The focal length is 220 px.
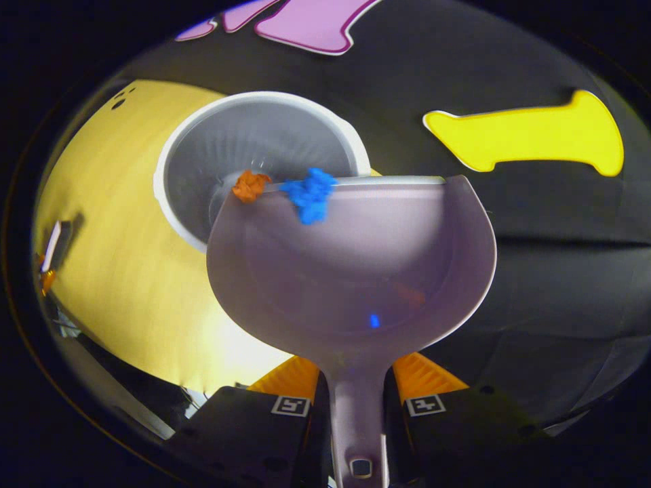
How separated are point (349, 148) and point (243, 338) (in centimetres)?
43.8

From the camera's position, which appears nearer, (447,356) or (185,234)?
(185,234)

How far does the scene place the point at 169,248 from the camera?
13.66 inches

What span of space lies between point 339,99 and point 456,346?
0.77 m

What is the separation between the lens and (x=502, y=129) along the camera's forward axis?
17.3cm

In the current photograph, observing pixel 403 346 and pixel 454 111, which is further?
pixel 454 111

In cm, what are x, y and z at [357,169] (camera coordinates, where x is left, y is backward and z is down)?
(-3.8, -25.6, -10.6)

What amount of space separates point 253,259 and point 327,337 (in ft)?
0.32

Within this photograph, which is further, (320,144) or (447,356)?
(447,356)

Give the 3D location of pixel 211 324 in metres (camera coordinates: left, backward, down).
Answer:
(0.240, -0.371, 0.182)

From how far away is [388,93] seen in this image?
0.740ft

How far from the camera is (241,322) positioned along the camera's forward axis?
12.1cm

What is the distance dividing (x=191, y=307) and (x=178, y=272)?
8.3cm

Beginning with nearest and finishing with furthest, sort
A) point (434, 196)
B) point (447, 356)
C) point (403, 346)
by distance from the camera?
point (403, 346) → point (434, 196) → point (447, 356)

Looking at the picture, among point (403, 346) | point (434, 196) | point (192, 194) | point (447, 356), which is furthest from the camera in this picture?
point (447, 356)

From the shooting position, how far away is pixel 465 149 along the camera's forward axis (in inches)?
10.15

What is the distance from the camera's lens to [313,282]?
177 millimetres

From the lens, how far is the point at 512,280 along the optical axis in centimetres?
39.9

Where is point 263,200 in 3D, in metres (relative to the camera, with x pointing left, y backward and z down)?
(0.059, -0.194, -0.046)

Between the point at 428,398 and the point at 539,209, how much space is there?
1.535 ft

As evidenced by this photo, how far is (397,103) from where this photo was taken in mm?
240

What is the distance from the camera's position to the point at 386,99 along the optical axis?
24.2 cm

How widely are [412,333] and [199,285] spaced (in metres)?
0.40
